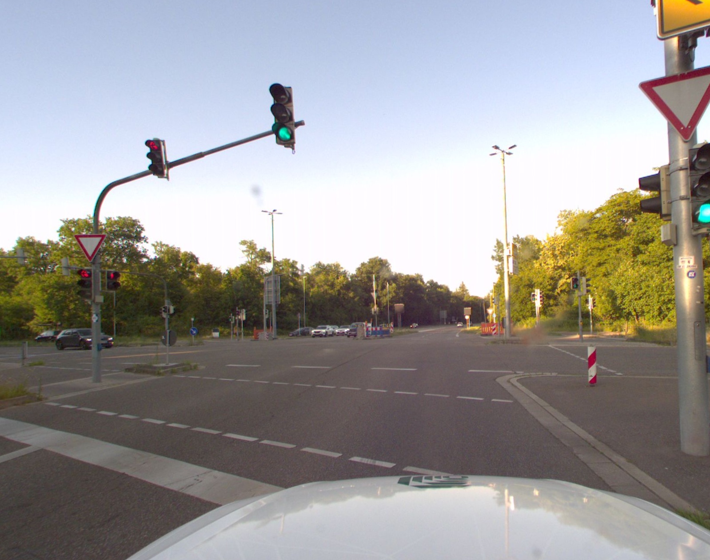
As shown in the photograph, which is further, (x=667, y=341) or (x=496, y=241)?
(x=496, y=241)

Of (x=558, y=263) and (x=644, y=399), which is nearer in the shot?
(x=644, y=399)

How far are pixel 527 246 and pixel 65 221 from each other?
71.7 meters

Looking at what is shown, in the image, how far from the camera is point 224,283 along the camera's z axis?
78.8 metres

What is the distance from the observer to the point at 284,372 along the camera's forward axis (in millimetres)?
13183

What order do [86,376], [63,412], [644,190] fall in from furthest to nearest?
1. [86,376]
2. [63,412]
3. [644,190]

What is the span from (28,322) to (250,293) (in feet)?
130

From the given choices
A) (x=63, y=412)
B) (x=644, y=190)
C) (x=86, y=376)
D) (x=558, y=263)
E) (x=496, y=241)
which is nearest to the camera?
(x=644, y=190)

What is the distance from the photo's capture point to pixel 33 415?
8.23 metres

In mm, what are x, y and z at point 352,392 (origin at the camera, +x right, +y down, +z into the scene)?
(3, 2302, 8920)

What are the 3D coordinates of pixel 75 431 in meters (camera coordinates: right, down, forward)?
(-3.90, 2.18, 6.78)

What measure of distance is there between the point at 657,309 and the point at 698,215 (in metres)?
38.0

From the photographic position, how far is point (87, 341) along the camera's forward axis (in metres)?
35.3

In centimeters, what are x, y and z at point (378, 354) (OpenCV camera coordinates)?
(106, 307, 1765)

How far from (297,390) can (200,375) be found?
5171mm

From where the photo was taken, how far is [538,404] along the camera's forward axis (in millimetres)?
6819

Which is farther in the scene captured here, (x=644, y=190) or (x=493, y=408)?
(x=493, y=408)

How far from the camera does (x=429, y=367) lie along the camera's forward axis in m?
12.6

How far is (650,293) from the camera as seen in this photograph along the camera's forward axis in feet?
114

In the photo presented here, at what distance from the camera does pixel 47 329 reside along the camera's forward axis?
79.8m

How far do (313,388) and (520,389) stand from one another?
4474mm

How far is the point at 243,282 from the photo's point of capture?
69.7 metres

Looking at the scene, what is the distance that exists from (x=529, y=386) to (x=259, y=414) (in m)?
5.28
